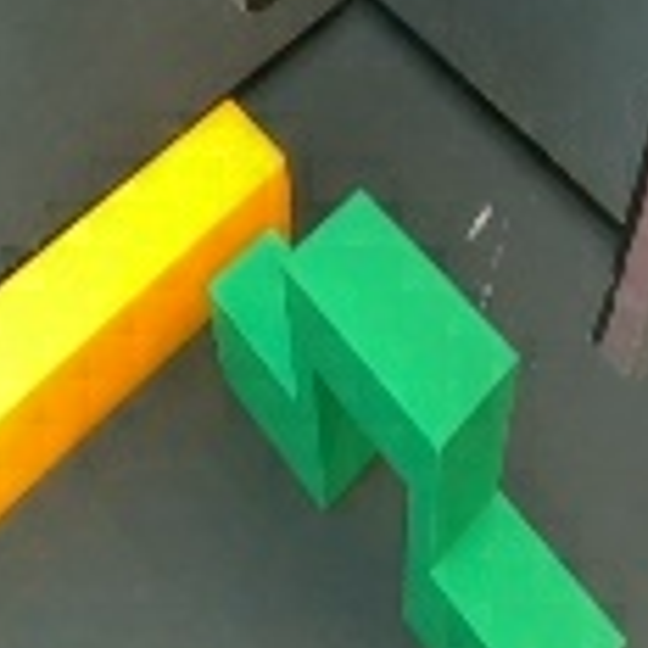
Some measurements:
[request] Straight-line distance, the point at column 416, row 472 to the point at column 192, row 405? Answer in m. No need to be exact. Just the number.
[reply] 0.13
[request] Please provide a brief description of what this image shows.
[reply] The image shows a long yellow block beside a green, angular, stepped shape on a dark grey surface, with part of a pinkish object visible at the right edge.
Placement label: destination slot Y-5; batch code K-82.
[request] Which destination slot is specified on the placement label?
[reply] The specified destination slot is Y-5.
